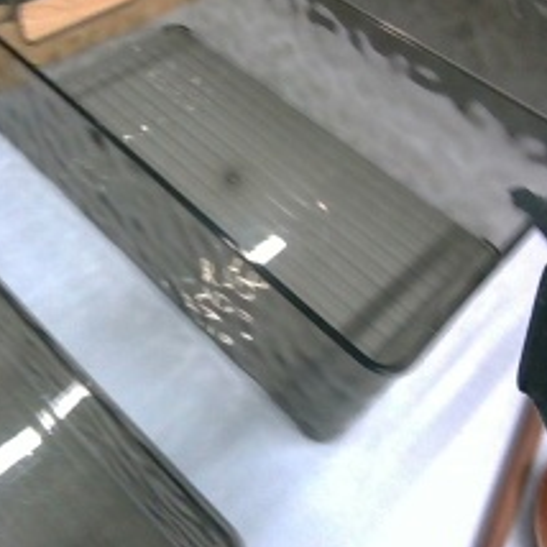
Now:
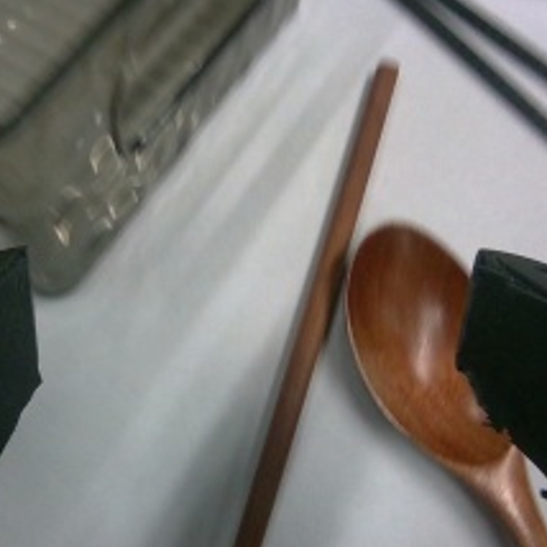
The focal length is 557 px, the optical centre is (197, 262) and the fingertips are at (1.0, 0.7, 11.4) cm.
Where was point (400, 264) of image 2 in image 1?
out of view
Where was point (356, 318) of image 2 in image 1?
[542, 520]
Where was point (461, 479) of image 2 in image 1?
out of view
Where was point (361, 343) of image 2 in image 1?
[545, 537]
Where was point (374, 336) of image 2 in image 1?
out of view
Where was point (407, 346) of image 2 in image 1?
out of view
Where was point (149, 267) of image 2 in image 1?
[385, 433]
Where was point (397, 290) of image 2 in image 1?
out of view
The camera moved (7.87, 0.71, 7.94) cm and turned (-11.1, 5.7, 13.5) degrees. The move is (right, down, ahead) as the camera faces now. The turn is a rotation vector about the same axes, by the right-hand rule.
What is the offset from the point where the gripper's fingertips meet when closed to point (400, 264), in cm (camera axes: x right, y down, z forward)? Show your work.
Same point in image 1: out of view, so can't triangulate
Depth ≈ 15.2 cm
Right of the camera = (x − centre x) × depth ÷ focal length = (400 − 197) × 15.2 ÷ 557 = 5.5 cm
Down from the camera = (y − centre y) × depth ÷ focal length = (264 − 262) × 15.2 ÷ 557 = 0.1 cm
Offset = (right, down, depth) − fingertips = (5.5, 0.1, 15.2) − (1.0, 0.7, 11.4) = (4.5, -0.6, 3.8) cm
Is that point where the fingertips would close? no
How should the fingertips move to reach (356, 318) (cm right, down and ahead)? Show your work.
Same point in image 1: (542, 520)
Lens distortion: small
Corrected for the turn = (542, 520) rotated by (11.1, -5.7, -13.5) degrees = (487, 319)
Disparity in x = 487 − 356 = 131 px
Pixels from centre = 487 − 197 = 290 px
Depth = (focal length × move right − pixels from centre × move ahead) ÷ disparity = (557 × 7.87 − 290 × 7.94) ÷ 131 = (4383.59 − 2302.6) ÷ 131 = 2080.99 ÷ 131 = 15.9 cm
Right of the camera = (x − centre x) × depth ÷ focal length = (356 − 197) × 15.9 ÷ 557 = 4.5 cm
Down from the camera = (y − centre y) × depth ÷ focal length = (318 − 262) × 15.9 ÷ 557 = 1.6 cm
Offset = (right, down, depth) − fingertips = (4.5, 1.6, 15.9) − (1.0, 0.7, 11.4) = (3.5, 0.9, 4.5) cm
Is that point where the fingertips would close? no
